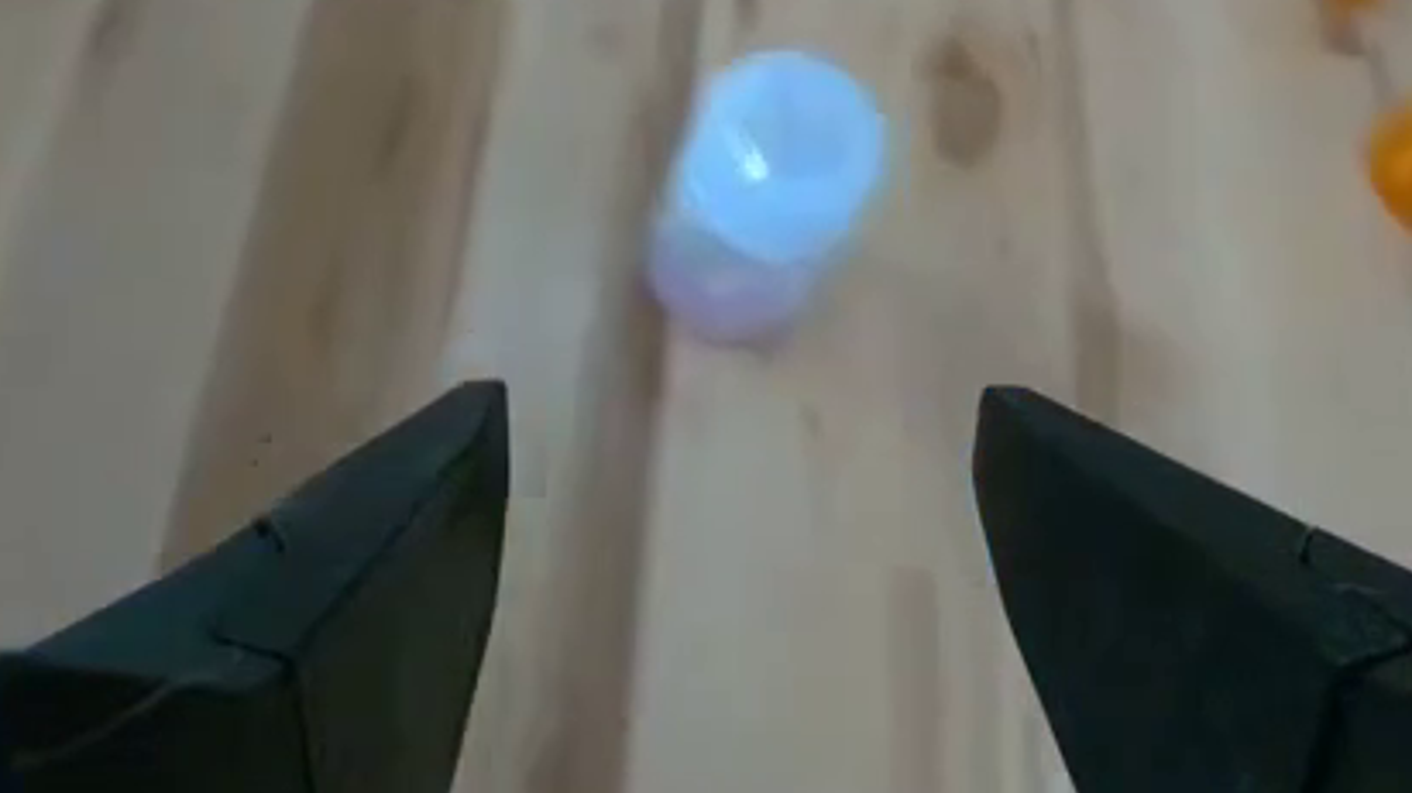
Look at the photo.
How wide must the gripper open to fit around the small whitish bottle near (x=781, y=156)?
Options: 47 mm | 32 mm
32 mm

